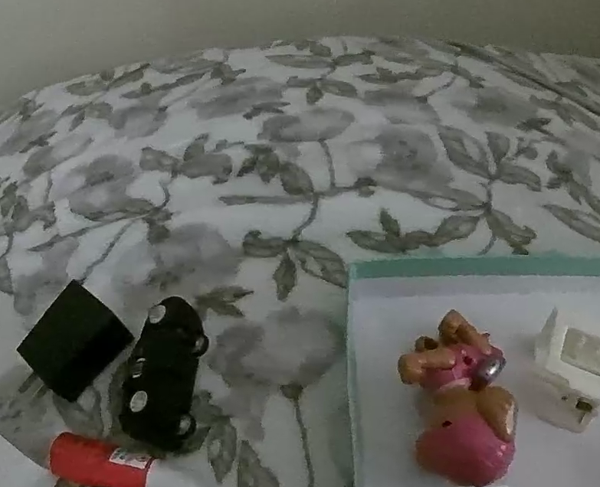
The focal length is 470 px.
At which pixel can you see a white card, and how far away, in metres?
(4, 485), 0.169 metres

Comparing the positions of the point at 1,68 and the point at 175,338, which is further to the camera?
the point at 1,68

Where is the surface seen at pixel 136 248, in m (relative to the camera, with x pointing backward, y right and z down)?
(-0.276, -0.099, 0.000)

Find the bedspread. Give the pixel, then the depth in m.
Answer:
[161, 206], 0.305 m

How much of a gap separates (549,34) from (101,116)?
49.2 centimetres

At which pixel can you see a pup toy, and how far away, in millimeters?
(460,409), 172 millimeters

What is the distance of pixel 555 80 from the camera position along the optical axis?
40.9 cm

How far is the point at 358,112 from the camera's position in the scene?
0.361 metres

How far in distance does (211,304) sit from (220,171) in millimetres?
108

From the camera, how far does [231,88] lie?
1.308 ft

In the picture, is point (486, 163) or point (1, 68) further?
point (1, 68)

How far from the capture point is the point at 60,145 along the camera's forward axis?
1.238ft

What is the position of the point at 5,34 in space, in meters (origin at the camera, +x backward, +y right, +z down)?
(-0.430, -0.326, -0.267)

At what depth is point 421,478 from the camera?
185 mm

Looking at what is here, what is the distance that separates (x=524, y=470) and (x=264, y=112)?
30.8 cm

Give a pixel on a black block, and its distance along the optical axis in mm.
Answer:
(74,340), 216 mm

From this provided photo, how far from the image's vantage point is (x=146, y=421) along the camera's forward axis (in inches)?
7.30

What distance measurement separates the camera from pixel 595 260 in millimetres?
226

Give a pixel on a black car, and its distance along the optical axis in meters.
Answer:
[165, 386], 0.202 meters

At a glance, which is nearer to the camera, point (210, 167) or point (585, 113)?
point (210, 167)

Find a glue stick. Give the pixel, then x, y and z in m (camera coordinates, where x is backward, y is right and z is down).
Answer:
(115, 466), at (-0.179, -0.083, 0.094)

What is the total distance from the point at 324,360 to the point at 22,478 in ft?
0.528

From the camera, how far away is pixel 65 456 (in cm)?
18.1
